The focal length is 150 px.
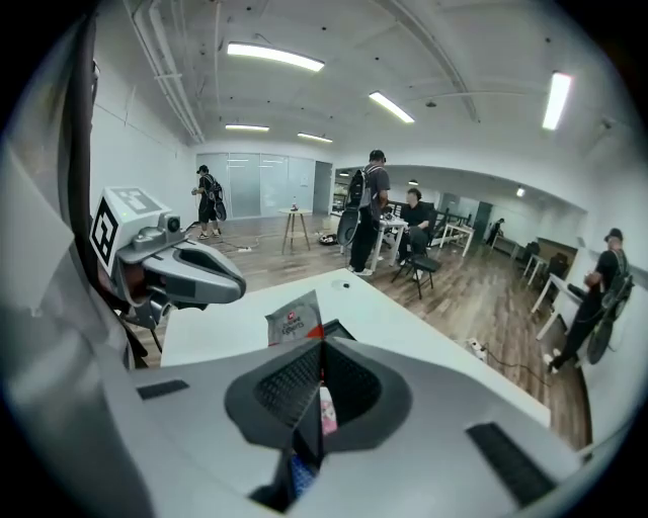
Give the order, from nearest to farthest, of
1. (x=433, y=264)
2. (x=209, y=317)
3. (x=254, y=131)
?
1. (x=209, y=317)
2. (x=433, y=264)
3. (x=254, y=131)

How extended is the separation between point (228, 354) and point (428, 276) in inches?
104.57

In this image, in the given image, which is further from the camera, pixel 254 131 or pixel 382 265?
pixel 254 131

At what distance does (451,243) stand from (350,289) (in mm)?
5731

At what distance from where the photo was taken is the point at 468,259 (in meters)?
3.114

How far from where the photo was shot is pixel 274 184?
514.0cm

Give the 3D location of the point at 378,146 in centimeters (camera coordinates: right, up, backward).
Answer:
(163.9, 366.2, -398.8)

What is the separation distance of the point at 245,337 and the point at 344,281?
1.155 ft

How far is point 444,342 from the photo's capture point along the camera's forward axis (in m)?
0.301

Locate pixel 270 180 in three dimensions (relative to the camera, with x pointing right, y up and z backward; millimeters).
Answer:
(-2007, 2998, -5017)

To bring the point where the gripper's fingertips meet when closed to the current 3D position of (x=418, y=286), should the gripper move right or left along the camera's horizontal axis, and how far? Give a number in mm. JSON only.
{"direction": "right", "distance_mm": 1116}

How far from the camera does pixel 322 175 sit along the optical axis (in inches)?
228.65

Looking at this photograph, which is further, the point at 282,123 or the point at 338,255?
the point at 282,123

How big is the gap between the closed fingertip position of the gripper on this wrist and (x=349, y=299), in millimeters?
353

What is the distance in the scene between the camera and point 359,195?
1.585m

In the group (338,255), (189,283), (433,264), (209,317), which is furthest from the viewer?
(338,255)

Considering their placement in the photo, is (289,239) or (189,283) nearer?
(189,283)

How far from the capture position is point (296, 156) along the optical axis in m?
5.030

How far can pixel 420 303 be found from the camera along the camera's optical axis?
1595 mm

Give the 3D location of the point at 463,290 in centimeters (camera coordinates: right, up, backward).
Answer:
(208.9, -42.9, -185.1)

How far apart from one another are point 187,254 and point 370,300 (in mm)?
441

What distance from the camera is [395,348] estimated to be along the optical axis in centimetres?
29.8

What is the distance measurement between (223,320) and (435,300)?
210.7 centimetres

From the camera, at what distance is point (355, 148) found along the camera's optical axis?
4.680 meters

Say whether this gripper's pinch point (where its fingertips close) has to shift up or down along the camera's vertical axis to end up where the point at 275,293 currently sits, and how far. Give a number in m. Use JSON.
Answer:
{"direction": "down", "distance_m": 0.041}

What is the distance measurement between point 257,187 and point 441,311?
6018 millimetres

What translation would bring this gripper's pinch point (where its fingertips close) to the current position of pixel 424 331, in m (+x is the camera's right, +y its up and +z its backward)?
(0.263, -0.125, -0.231)
